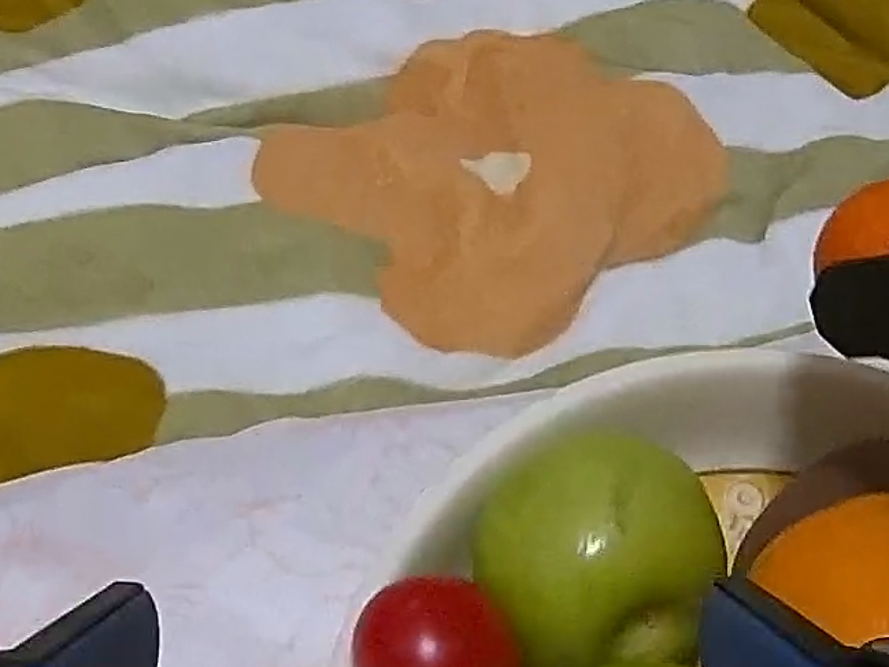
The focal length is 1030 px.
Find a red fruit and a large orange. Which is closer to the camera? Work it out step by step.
Red fruit: pixel (434, 647), depth ≈ 17.7 cm
Large orange: pixel (869, 566), depth ≈ 15.4 cm
Compare the depths: 15.4 < 17.7
Closer to the camera: large orange
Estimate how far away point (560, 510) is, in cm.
19.5
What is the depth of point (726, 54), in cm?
64.9
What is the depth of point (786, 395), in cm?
24.1
